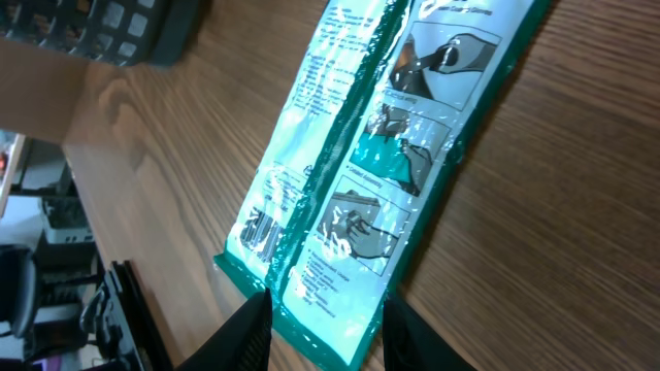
how far the surface at (446, 218) from the surface at (318, 148)
In mm, please. Write numbers in words.
Ninety millimetres.

Distance of the surface at (239, 142) relative to the surface at (390, 347), in mm? Write numbers in words.
Two hundred forty-one millimetres.

depth of the surface at (211, 63)
In mm, please. Write numbers in words.
Three hundred thirty-five millimetres.

